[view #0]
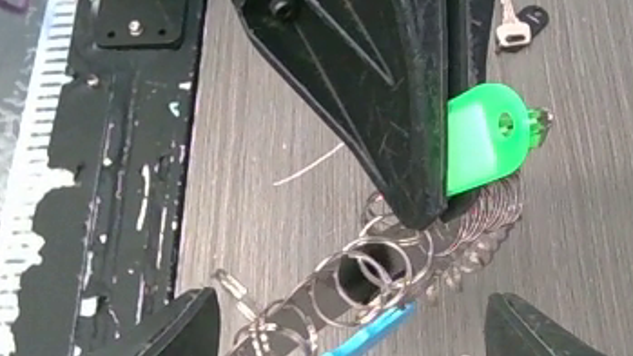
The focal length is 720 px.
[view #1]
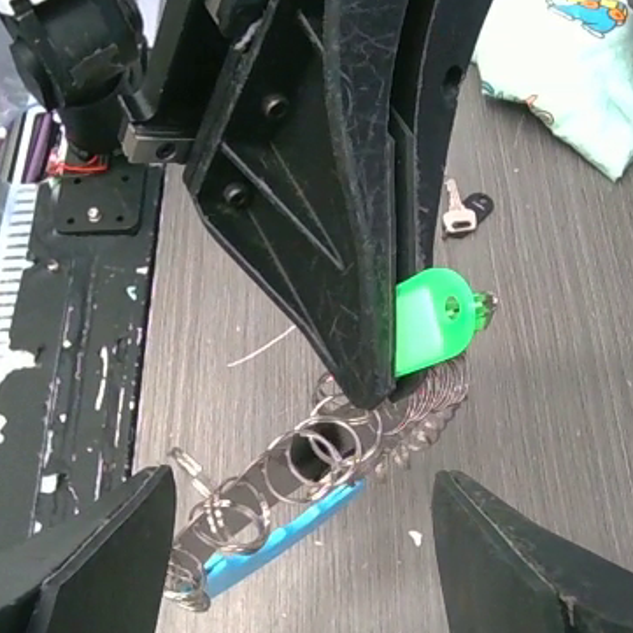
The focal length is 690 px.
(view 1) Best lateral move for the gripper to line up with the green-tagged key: right.
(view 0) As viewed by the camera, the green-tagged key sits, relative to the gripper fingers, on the right.
